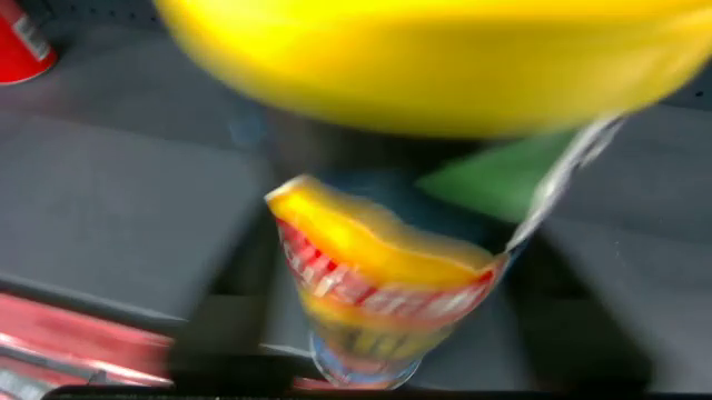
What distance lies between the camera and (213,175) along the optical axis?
28.4 centimetres

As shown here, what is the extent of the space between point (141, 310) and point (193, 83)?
22.8 centimetres

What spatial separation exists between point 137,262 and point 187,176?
0.250 feet

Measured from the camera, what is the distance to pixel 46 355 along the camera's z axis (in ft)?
0.77

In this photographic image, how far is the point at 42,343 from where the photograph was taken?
23.2 cm

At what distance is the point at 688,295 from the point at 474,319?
14.2cm

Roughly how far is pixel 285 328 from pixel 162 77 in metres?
0.29

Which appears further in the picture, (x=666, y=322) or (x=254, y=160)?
(x=254, y=160)

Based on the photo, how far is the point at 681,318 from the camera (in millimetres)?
224

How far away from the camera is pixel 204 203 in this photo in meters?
0.27

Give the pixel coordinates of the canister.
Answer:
[378,277]

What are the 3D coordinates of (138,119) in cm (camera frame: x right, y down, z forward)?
(-19.2, -7.2, 31.9)

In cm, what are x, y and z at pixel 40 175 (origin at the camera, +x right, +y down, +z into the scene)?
(-24.1, -2.0, 27.7)

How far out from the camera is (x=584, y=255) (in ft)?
0.81

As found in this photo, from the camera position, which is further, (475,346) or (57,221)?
(57,221)

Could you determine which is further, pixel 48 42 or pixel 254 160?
pixel 48 42

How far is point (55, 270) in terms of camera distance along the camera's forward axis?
0.23 meters

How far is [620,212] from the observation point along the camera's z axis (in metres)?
0.27
